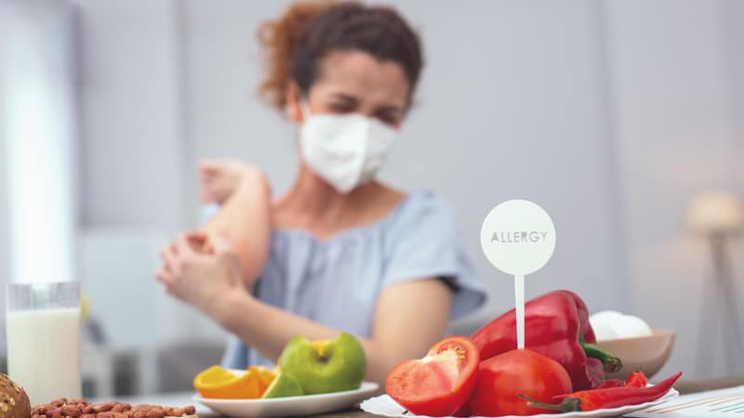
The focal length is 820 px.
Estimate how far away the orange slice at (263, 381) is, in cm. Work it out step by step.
Edge pixels: (262, 366), (262, 397)
Real size ≈ 3.4 cm
Size in pixels = 397 - 366 = 31 px
Depth = focal length × real size / size in pixels = 820 × 3.4 / 31 = 89.9 cm
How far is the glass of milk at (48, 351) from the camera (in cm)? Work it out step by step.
Edge pixels: (42, 282), (43, 404)
Real size ≈ 14.1 cm
Size in pixels = √((43 - 42)² + (404 - 282)²) = 122 px
Depth = focal length × real size / size in pixels = 820 × 14.1 / 122 = 94.8 cm
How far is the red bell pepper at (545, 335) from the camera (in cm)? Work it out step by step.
Edge pixels: (480, 359), (580, 298)
Real size ≈ 10.2 cm
Size in pixels = √((580 - 480)² + (359 - 298)²) = 117 px
Depth = focal length × real size / size in pixels = 820 × 10.2 / 117 = 71.5 cm
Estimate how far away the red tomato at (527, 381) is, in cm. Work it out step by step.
Edge pixels: (474, 388), (572, 388)
Real size ≈ 7.7 cm
Size in pixels = 572 - 474 = 98 px
Depth = focal length × real size / size in pixels = 820 × 7.7 / 98 = 64.4 cm
